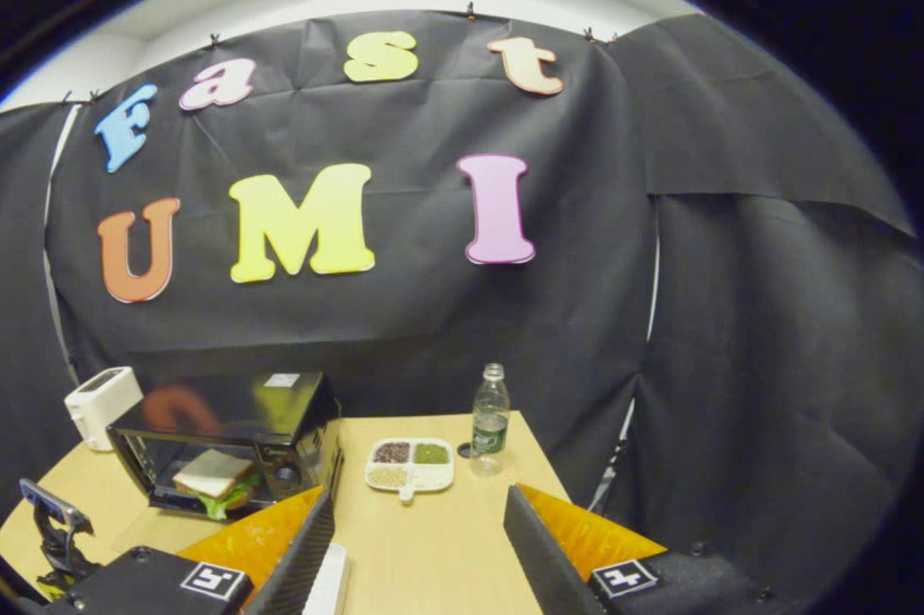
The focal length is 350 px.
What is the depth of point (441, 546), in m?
0.435
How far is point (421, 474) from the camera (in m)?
0.579
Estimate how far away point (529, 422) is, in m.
0.862
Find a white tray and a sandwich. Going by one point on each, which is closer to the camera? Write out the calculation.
White tray: at (427, 476), depth ~ 57.3 cm
Sandwich: at (215, 478), depth ~ 45.9 cm
Compare the depths: 45.9 < 57.3
Answer: sandwich
